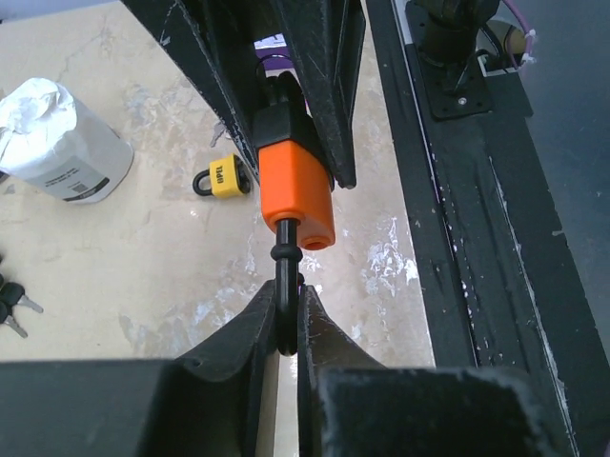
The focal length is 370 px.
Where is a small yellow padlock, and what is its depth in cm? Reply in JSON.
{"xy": [227, 173], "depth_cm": 43.3}
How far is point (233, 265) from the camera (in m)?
0.423
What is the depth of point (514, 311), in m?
0.361
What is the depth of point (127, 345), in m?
0.407
